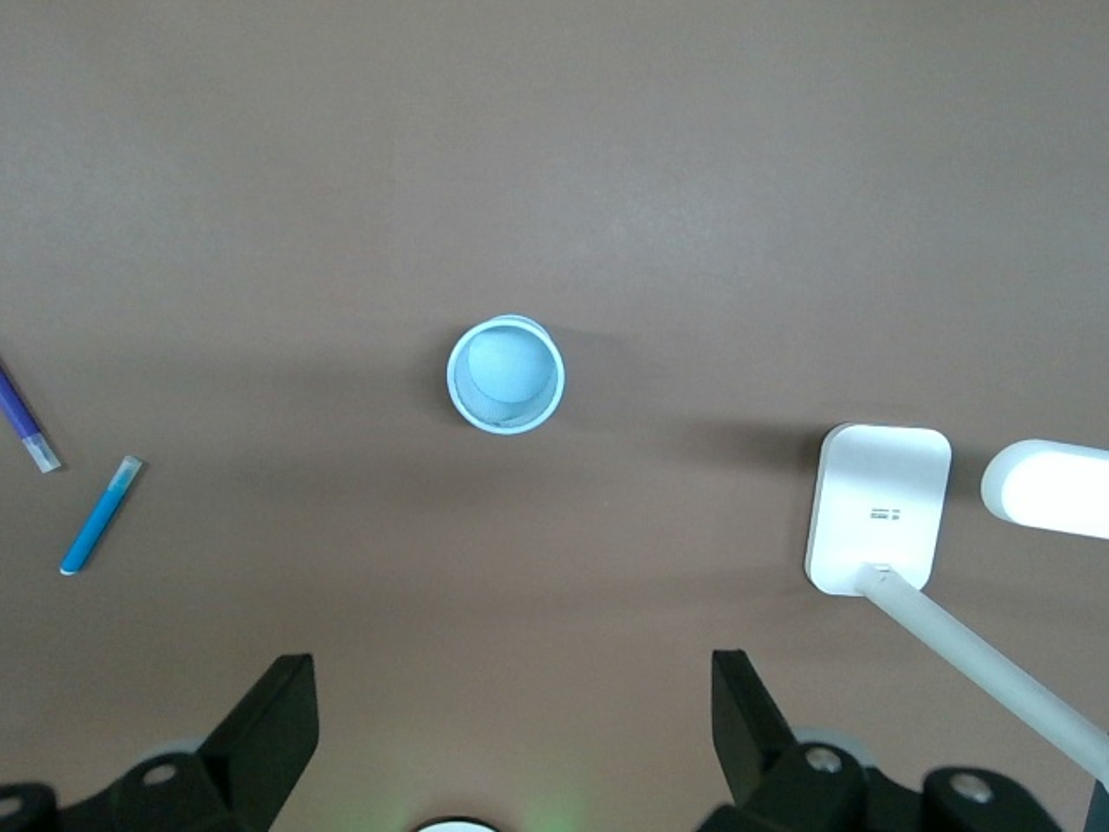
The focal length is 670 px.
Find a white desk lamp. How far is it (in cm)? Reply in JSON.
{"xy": [884, 475], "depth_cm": 61.7}
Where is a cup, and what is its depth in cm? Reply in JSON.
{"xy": [506, 373], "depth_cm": 59.7}
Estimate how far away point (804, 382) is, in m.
0.616
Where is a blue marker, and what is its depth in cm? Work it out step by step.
Position in the image: (113, 494)
Opposite edges: (66, 574), (135, 458)
Span in the image = √((135 − 66)² + (574 − 458)²) = 135 px
Real span ≈ 13.2 cm
Depth = focal length × real span / span in the image = 670 × 13.2 / 135 = 65.5 cm
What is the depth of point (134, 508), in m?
0.629
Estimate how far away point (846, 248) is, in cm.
59.3
